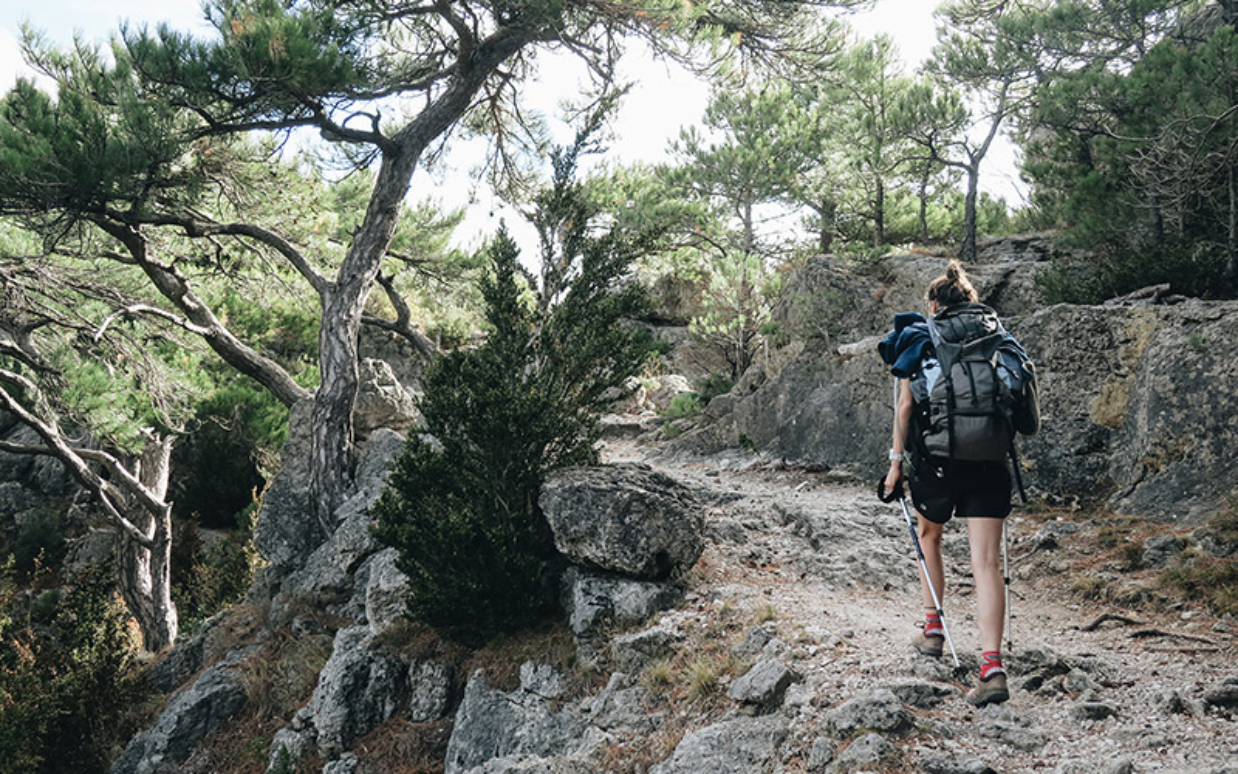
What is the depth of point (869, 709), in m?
3.51
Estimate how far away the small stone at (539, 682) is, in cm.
540.2
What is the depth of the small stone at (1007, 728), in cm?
334.4
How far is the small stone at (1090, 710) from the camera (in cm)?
342.6
